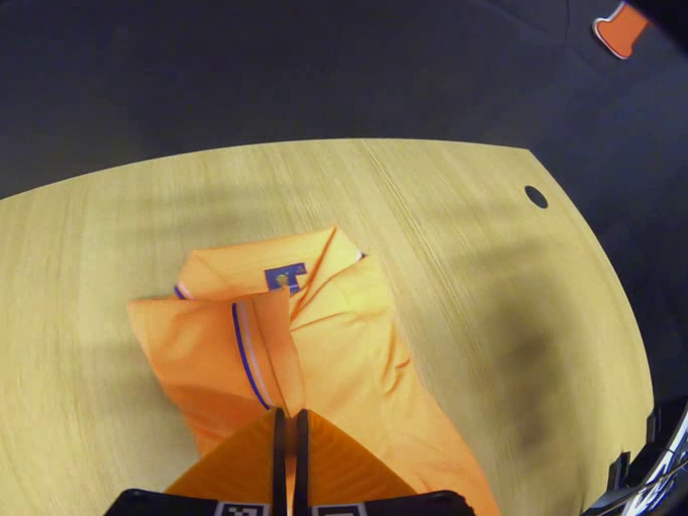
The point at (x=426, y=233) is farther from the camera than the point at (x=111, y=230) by 8.5 centimetres.
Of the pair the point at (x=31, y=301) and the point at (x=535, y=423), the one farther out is the point at (x=535, y=423).
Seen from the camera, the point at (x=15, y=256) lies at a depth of 23.2 centimetres.
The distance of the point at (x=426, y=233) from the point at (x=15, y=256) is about 49.8 centimetres.
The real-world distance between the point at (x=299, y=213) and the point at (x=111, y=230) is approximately 21.2 centimetres.
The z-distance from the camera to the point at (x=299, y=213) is 34.8 centimetres.
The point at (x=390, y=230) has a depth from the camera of 35.9 centimetres.
